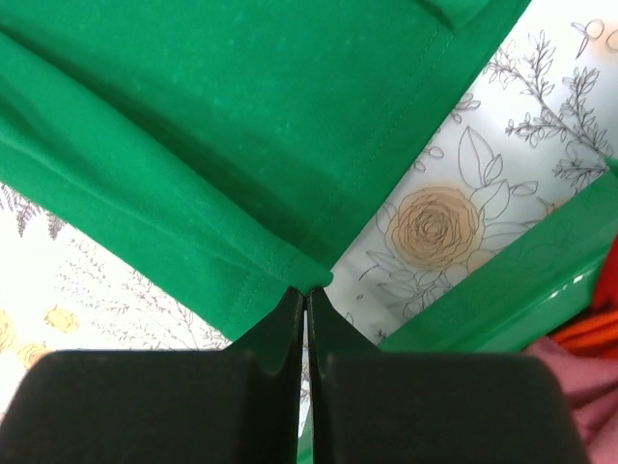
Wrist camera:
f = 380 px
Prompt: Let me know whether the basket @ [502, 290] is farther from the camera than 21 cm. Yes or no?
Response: No

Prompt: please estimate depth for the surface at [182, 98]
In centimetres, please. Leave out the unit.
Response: 16.1

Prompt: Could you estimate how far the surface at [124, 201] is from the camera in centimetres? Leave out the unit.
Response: 16.8

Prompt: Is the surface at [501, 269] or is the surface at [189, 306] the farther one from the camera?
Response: surface at [189, 306]

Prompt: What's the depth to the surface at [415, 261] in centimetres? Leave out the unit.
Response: 17.4

